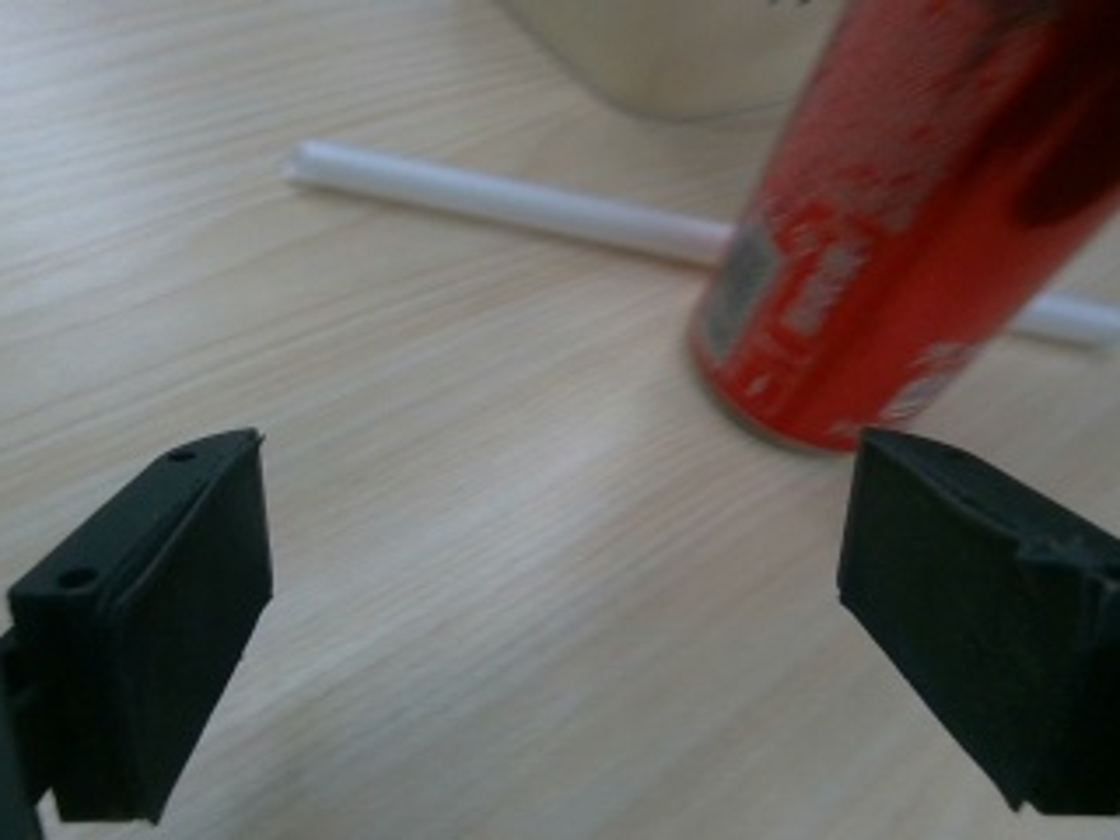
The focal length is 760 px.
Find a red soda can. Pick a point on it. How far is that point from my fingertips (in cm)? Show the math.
Where the fingertips would meet: at (565, 471), depth: about 11.4 cm
Red soda can: at (897, 225), depth: about 12.9 cm
Ahead = object depth - fingertip depth = 12.9 - 11.4 = 1.5 cm
Right of the fingertips: about 5.8 cm
Down from the fingertips: about -4.1 cm
Distance = sqrt(ahead^2 + right^2 + down^2) = sqrt(1.5^2 + 5.8^2 + (-4.1)^2) = 7.3 cm
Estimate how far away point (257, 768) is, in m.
0.12
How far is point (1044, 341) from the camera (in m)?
0.21
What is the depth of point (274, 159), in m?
0.21
